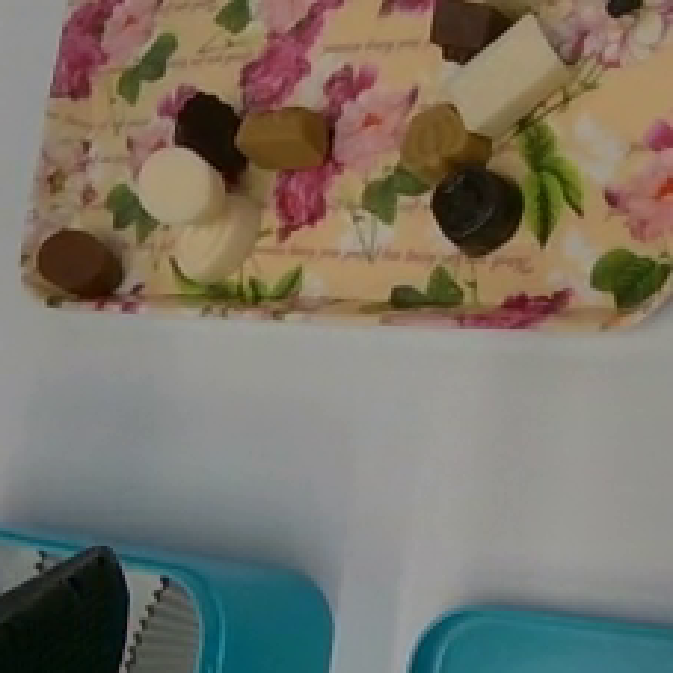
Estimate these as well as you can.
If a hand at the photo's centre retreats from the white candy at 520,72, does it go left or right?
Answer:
Left
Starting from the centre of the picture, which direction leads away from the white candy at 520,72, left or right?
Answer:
Left
